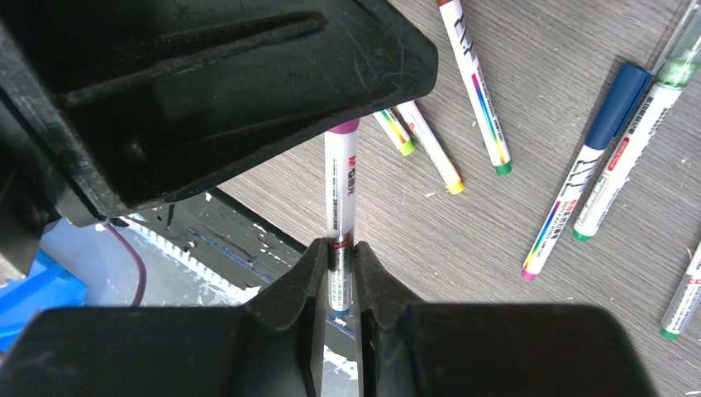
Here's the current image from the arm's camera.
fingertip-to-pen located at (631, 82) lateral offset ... Right: 0.135 metres.
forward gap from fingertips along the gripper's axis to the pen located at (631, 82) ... 0.065 metres.
